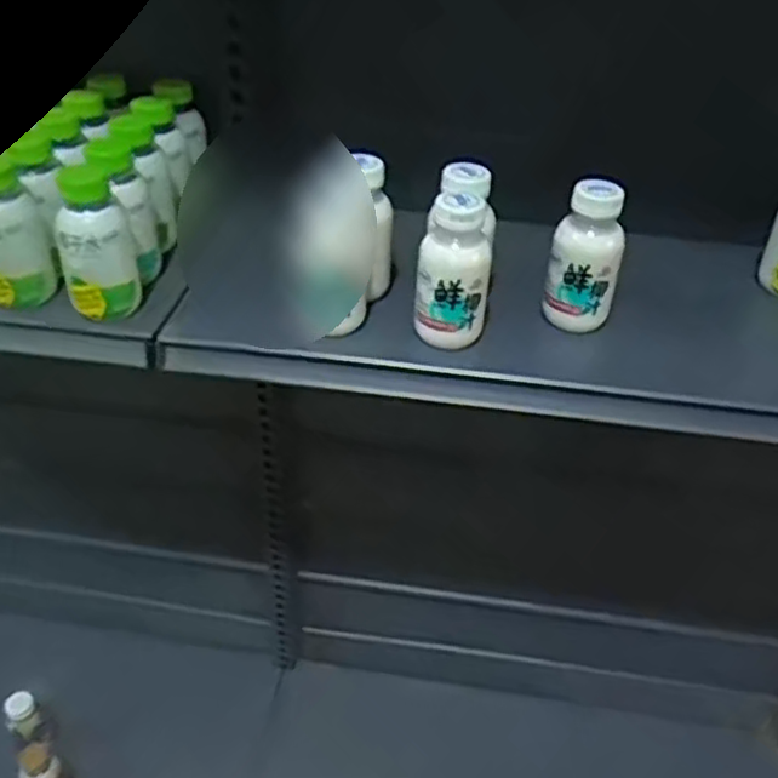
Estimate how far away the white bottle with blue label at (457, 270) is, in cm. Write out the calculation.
Edge pixels: (460, 193), (447, 350)
True size ≈ 13.1 cm
Size in pixels = √((460 − 447)² + (350 − 193)²) = 158 px
Focal length ≈ 800 px
Depth = focal length × true size / size in pixels = 800 × 13.1 / 158 = 66.3 cm
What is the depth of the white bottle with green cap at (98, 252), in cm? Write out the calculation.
Edge pixels: (77, 165), (112, 320)
True size ≈ 13.7 cm
Size in pixels = √((112 − 77)² + (320 − 165)²) = 159 px
Depth = focal length × true size / size in pixels = 800 × 13.7 / 159 = 68.9 cm
